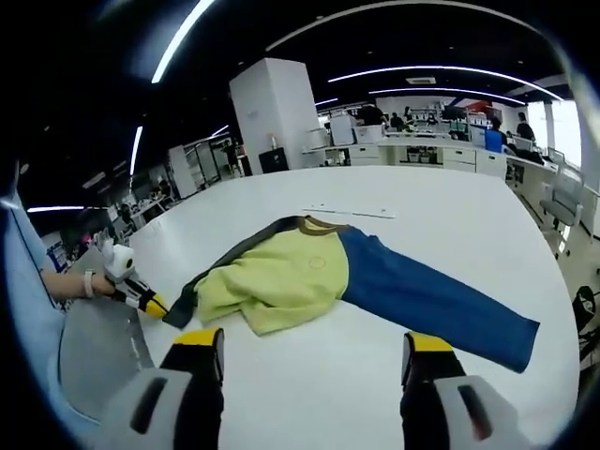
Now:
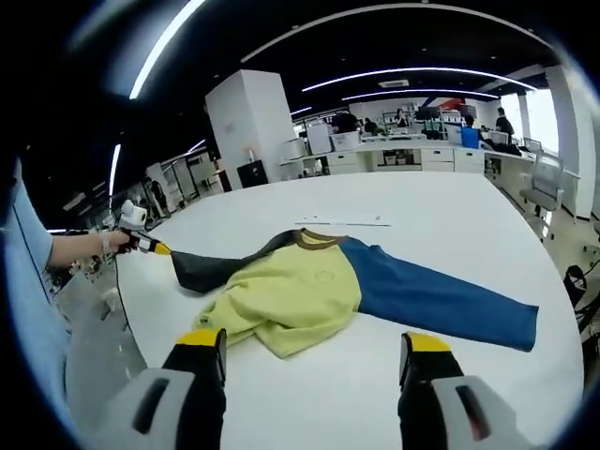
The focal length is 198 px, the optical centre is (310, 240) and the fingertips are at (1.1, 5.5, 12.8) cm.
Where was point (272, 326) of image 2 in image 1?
[255, 304]
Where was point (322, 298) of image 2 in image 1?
[310, 283]
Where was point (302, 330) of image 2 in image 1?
[282, 310]
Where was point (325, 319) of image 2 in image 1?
[307, 302]
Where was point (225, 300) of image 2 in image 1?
[216, 275]
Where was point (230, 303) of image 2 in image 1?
[220, 278]
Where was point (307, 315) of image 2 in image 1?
[291, 297]
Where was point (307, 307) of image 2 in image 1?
[295, 289]
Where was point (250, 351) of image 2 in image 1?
[234, 326]
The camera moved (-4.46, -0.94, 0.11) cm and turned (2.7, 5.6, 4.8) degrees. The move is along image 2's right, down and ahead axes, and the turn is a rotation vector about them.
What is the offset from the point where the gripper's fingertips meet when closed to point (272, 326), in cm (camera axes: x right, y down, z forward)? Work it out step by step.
In image 1: (255, 304)
Lens distortion: small
Without the rotation = (255, 304) rotated by (-2.7, -5.6, -4.8) degrees = (239, 322)
Parallax in x = 239 - 272 = -33 px
Pixels from centre = 239 - 310 = -71 px
Depth = (focal length × move right - pixels from centre × move ahead) / parallax = (198 × (-4.46) - (-71) × 0.11) / (-33) = (-883.08 - (-7.81)) / (-33) = -875.27 / (-33) = 26.5 cm
Right of the camera ≈ -5.5 cm
Down from the camera ≈ 12.5 cm
From the fingertips = (right, down, depth) - fingertips = (-5.5, 12.5, 26.5) - (1.1, 5.5, 12.8) = (-6.6, 7.0, 13.7) cm
Between the fingers? no
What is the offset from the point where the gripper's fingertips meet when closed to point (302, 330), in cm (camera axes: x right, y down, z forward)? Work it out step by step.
In image 1: (282, 310)
Lens distortion: small
Without the rotation = (282, 310) rotated by (-2.7, -5.6, -4.8) degrees = (268, 325)
Parallax in x = 268 - 302 = -34 px
Pixels from centre = 268 - 310 = -42 px
Depth = (focal length × move right - pixels from centre × move ahead) / parallax = (198 × (-4.46) - (-42) × 0.11) / (-34) = (-883.08 - (-4.62)) / (-34) = -878.46 / (-34) = 25.8 cm
Right of the camera ≈ -1.1 cm
Down from the camera ≈ 12.7 cm
From the fingertips = (right, down, depth) - fingertips = (-1.1, 12.7, 25.8) - (1.1, 5.5, 12.8) = (-2.2, 7.2, 13.0) cm
Between the fingers? no
